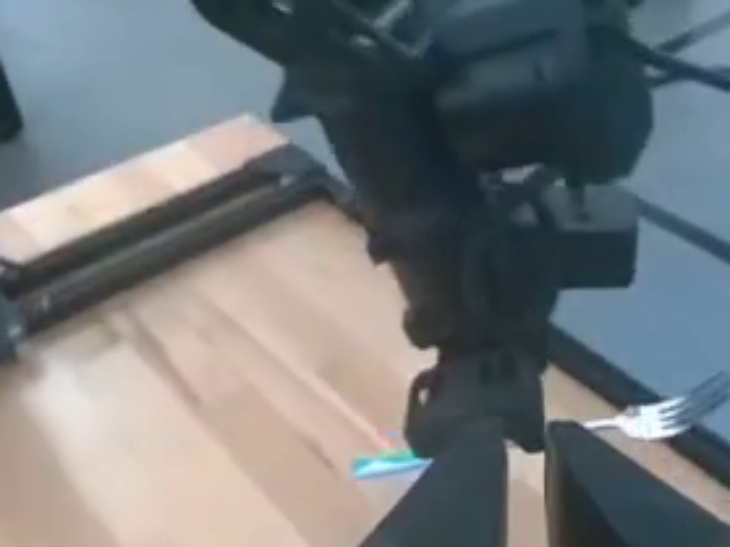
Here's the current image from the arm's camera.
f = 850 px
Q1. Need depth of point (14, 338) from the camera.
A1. 27.8 inches

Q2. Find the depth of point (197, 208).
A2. 32.6 inches

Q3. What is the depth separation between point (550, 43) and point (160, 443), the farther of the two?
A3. 13.1 inches

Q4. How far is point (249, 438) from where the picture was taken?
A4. 24.9 inches

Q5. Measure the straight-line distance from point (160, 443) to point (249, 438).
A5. 2.5 inches

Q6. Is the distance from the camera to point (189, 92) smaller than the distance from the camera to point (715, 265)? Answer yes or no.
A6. no

